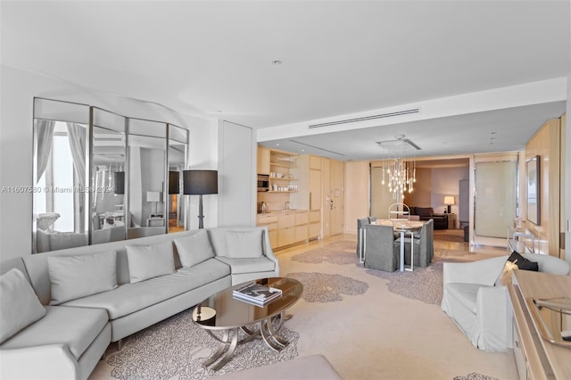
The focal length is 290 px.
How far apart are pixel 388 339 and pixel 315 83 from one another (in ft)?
9.20

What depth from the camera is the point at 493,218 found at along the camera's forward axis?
23.8ft

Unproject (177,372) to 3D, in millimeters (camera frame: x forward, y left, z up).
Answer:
(2268, 840, -1425)

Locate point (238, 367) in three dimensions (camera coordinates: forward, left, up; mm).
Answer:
(2328, 376, -1420)

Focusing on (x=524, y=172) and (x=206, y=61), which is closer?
(x=206, y=61)

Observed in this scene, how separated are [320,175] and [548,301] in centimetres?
693

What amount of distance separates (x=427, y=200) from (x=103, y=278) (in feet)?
38.3

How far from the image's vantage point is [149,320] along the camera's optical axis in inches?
109

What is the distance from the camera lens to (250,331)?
280cm

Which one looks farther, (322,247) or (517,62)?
(322,247)

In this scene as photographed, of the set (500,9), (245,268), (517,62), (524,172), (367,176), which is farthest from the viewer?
(367,176)

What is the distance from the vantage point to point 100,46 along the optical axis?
254cm

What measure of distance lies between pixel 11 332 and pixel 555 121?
598 centimetres

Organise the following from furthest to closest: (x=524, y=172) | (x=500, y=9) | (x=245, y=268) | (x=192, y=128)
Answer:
(x=524, y=172)
(x=192, y=128)
(x=245, y=268)
(x=500, y=9)

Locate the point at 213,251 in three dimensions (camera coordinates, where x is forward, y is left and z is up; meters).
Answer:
(4.31, 1.07, -0.92)

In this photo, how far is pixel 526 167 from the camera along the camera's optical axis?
227 inches

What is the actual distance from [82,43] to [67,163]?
1486mm

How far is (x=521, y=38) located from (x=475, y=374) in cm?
268

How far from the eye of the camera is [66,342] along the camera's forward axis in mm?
1906

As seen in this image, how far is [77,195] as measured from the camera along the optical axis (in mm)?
3404

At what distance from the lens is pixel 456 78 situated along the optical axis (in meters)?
3.20

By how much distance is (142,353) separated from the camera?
8.27ft

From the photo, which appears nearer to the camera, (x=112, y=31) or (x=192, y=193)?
(x=112, y=31)
